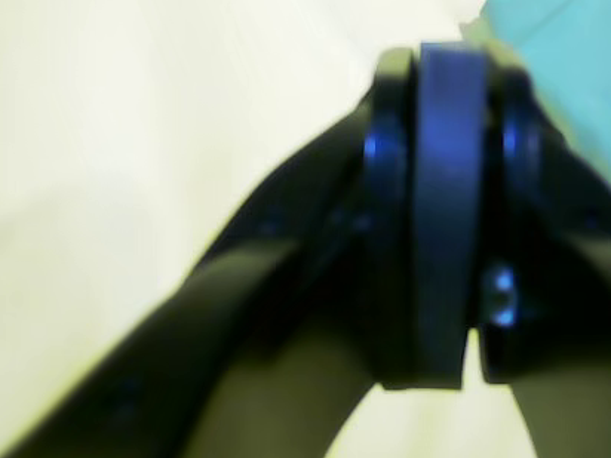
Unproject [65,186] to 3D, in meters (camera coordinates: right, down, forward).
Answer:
(-0.061, -0.012, 0.224)

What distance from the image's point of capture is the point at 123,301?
220mm

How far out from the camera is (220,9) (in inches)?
10.11

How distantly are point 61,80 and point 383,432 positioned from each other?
133 millimetres

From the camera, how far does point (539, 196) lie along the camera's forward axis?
0.088m

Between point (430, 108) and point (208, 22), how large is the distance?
0.565ft

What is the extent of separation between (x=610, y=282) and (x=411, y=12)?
228 mm

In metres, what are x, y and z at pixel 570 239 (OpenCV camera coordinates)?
(0.028, 0.001, 0.081)

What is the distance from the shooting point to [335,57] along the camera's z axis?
0.267 meters

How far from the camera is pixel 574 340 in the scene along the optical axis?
0.265ft

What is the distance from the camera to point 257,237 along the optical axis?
88 millimetres

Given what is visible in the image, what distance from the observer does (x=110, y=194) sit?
0.228 metres

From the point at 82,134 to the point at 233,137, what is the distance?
4.2 cm

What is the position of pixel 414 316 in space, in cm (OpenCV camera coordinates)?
(1.4, 1.1, 10.2)

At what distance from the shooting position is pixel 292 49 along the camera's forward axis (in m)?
0.261

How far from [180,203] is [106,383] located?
0.166 meters

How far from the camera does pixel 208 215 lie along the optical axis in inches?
9.26
